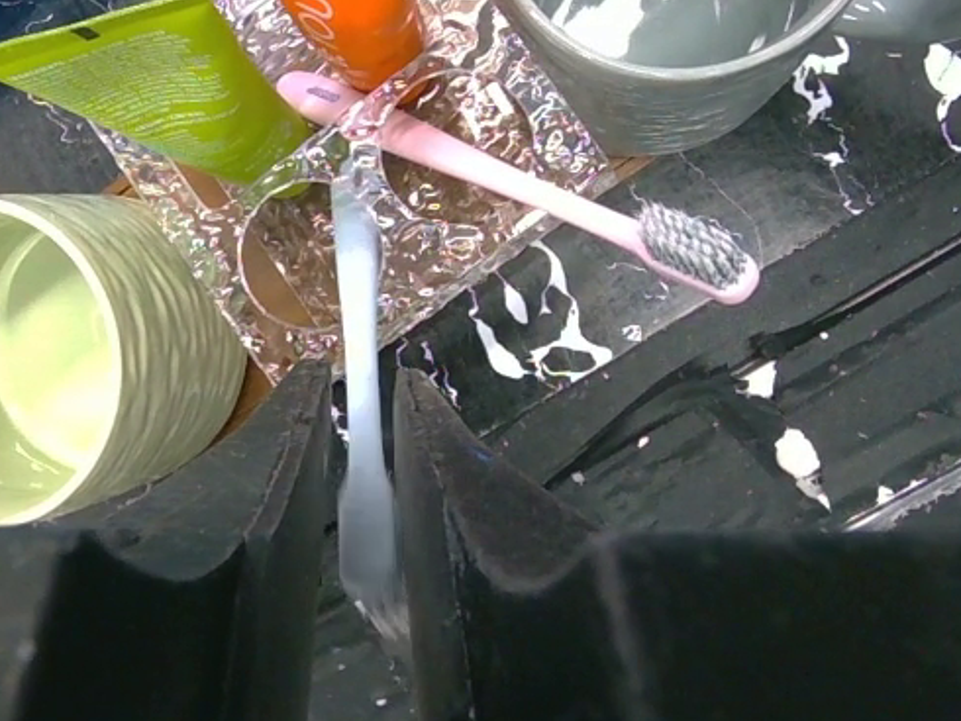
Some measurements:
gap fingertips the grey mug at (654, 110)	4.4 inches
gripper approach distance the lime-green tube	2.2 inches
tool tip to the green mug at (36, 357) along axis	3.7 inches
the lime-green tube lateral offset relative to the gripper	left by 1.6 inches
